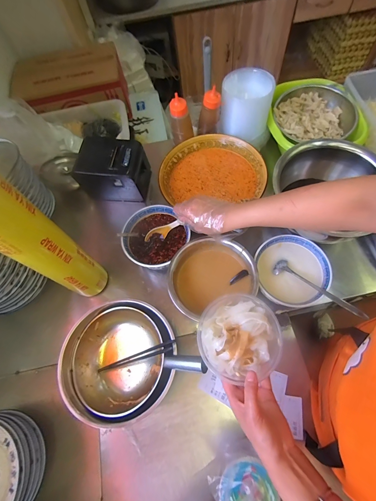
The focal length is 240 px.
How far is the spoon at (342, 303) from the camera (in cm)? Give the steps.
Edge pixels: (272, 269), (368, 317)
Real size across the view: about 25.3 cm
Size in pixels = sqrt((368 - 272)^2 + (317 - 269)^2) = 107 px
Depth = focal length * real size / size in pixels = 240 * 25.3 / 107 = 56.7 cm
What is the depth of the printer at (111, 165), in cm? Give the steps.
Edge pixels: (71, 173), (151, 172)
Real size across the view: about 25.0 cm
Size in pixels = sqrt((151 - 71)^2 + (173 - 172)^2) = 80 px
Depth = focal length * real size / size in pixels = 240 * 25.0 / 80 = 75.0 cm
